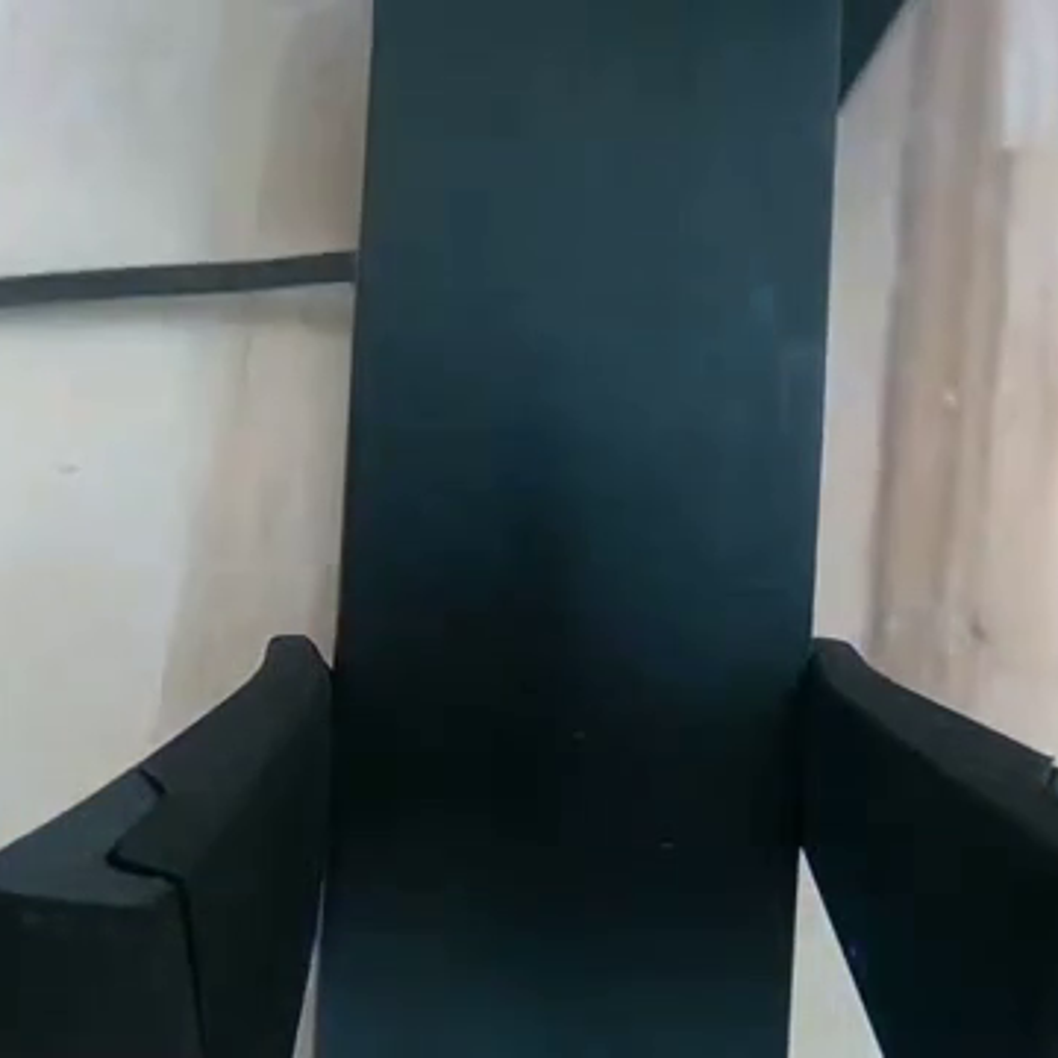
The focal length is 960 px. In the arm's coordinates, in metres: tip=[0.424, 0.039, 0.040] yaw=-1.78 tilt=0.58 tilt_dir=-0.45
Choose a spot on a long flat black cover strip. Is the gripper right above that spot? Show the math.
Long flat black cover strip: at (577, 442)
Where the gripper would land: (582, 695)
Error right in the image ~ -0.005 m
Error up in the image ~ 0.023 m
Image right, in the arm's axes = (cos(yaw), sin(yaw)) = (cos(-1.78), sin(-1.78)) = (-0.208, -0.978)
Image up, in the arm's axes = (-sin(yaw), cos(yaw)) = (0.978, -0.208)
Move = error right * image right + error up * image up = -0.005 * (-0.208, -0.978) + 0.023 * (0.978, -0.208) = (0.024, 0.000) m
Target = tip + move = (0.424, 0.039) + (0.024, 0.000) = (0.448, 0.039) m
Distance to move = sqrt(0.024**2 + 0.000**2) = 0.024 m
Lined up (within 0.02 m)? 0.024 >= 0.02, so no
